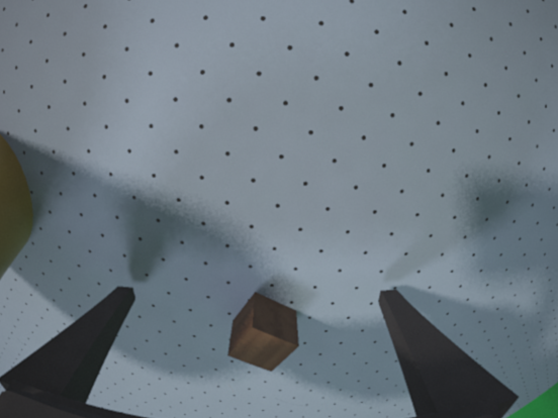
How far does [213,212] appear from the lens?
102mm

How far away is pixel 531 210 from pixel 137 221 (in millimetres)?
157

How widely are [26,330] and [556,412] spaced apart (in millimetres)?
636

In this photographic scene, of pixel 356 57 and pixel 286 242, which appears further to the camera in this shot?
pixel 286 242

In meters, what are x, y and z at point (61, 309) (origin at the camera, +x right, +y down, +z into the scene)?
(-0.109, 0.050, 0.124)

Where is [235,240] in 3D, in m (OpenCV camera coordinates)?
(-0.015, 0.011, 0.107)

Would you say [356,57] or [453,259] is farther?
[453,259]

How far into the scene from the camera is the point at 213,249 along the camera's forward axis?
0.356 ft

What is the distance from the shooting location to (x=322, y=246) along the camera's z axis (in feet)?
0.35

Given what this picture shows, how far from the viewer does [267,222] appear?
104 millimetres

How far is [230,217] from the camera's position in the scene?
0.10 metres

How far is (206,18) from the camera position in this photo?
0.08 metres

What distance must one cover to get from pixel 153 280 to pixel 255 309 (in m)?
0.04

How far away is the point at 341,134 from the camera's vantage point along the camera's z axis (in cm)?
9.1

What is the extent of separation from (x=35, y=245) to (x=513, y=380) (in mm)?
310

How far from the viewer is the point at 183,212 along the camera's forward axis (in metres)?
0.10

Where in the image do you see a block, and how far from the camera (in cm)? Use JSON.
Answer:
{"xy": [264, 333], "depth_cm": 10.1}
